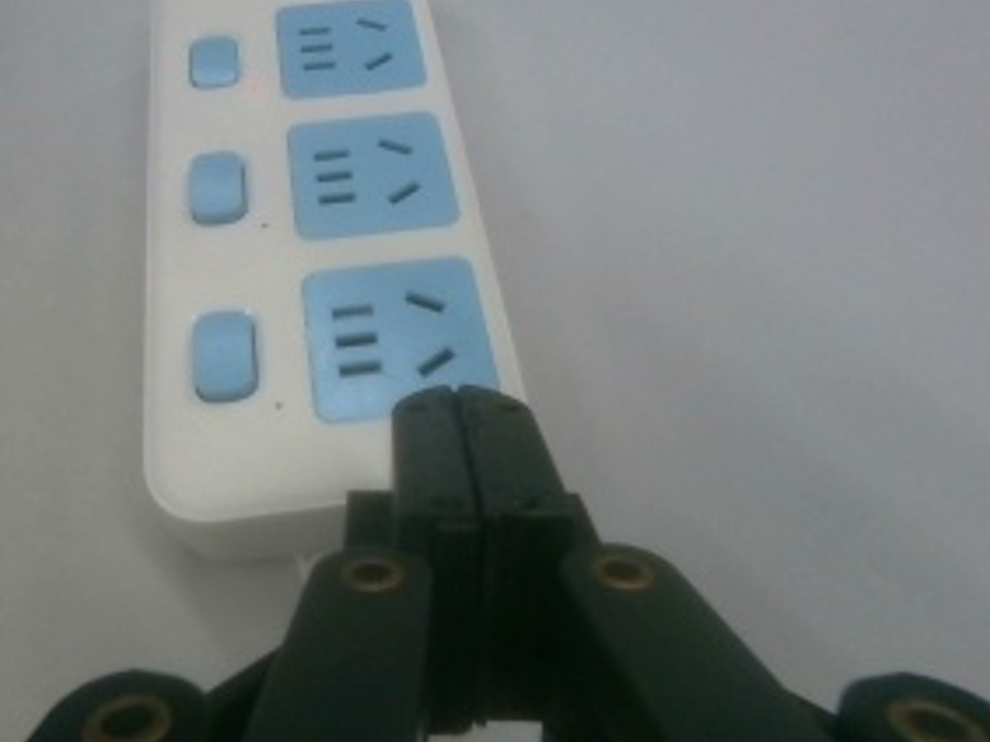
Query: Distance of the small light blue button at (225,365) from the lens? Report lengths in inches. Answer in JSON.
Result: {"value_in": 5.6}
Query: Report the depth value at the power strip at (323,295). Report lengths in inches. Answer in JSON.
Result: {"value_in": 6.0}
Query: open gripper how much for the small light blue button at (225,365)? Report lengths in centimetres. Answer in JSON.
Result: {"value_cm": 1.1}
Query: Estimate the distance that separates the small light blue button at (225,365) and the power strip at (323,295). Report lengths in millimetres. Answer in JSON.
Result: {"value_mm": 24}
